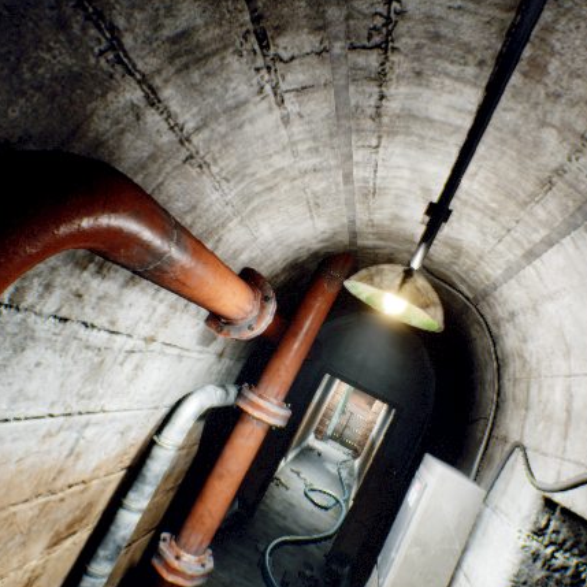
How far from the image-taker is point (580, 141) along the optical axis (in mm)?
1144

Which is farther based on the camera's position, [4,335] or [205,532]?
[205,532]

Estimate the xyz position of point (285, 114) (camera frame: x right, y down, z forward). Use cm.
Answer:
(-2, -60, 146)

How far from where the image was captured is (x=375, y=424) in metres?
14.0

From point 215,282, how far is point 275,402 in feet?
4.47

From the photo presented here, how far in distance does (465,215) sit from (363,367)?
4.31m

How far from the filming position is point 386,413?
1166 centimetres

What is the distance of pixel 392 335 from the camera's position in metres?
6.04

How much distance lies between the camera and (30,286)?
47.7 inches

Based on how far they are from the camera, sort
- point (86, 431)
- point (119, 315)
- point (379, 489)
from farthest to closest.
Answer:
point (379, 489), point (86, 431), point (119, 315)

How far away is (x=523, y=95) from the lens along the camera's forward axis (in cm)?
116

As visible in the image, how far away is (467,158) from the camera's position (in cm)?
107

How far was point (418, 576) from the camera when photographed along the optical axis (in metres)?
2.10

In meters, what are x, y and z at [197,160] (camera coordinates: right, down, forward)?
(-0.31, -0.43, 1.46)

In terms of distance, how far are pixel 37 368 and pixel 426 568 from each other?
76.6 inches

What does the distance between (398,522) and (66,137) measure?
2.43m

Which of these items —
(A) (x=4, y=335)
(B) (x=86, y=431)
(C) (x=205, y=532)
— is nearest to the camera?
(A) (x=4, y=335)

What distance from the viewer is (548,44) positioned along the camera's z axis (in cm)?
99

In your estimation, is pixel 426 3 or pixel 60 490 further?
pixel 60 490

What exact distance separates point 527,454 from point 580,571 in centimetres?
46

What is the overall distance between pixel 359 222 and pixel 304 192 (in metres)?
0.56

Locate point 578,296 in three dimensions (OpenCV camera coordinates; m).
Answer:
(1.05, 0.01, 1.54)

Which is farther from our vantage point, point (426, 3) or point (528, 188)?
point (528, 188)
